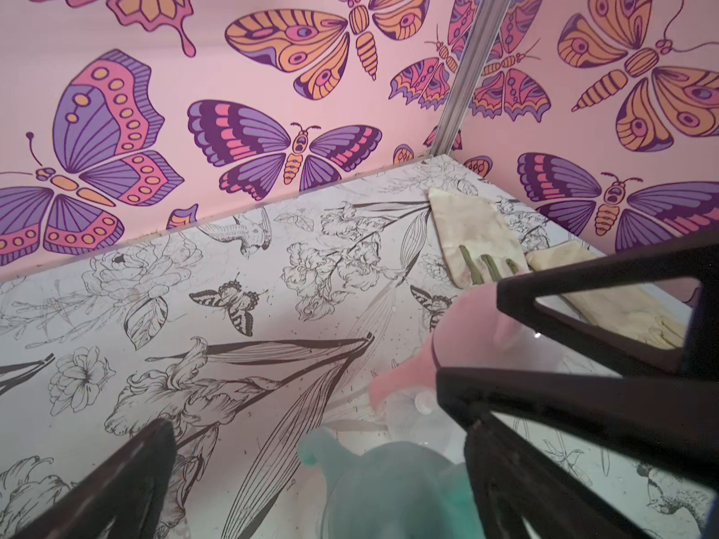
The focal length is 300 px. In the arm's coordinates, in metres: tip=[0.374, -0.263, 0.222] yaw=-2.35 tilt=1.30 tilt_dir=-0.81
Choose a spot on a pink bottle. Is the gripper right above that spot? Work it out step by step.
Pink bottle: at (476, 339)
Going straight down, the gripper lands: below the image
Offset right in the image ≈ 0.092 m
Offset up in the image ≈ 0.064 m
Image right, in the arm's axes = (cos(yaw), sin(yaw)) = (cos(-2.35), sin(-2.35)) = (-0.703, -0.711)
Image up, in the arm's axes = (-sin(yaw), cos(yaw)) = (0.711, -0.703)
Move = offset right × image right + offset up × image up = 0.092 × (-0.703, -0.711) + 0.064 × (0.711, -0.703) = (-0.019, -0.110) m
Target = tip + move = (0.374, -0.263) + (-0.019, -0.110) = (0.355, -0.373) m
Length of the move = √((-0.019)² + (-0.110)²) = 0.112 m
Lined up (within 0.02 m)? 0.112 ≥ 0.02, so no
